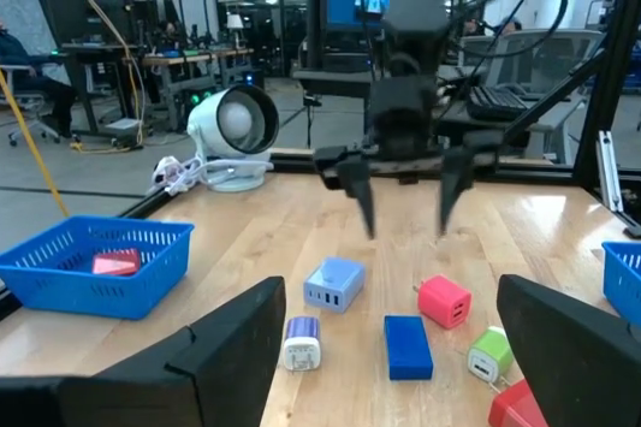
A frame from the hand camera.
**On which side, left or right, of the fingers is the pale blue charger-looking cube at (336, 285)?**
Left.

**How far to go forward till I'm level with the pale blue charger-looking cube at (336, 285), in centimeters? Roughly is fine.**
Approx. 24 centimeters.

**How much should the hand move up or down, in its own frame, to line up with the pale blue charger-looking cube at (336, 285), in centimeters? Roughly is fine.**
14 centimeters down.

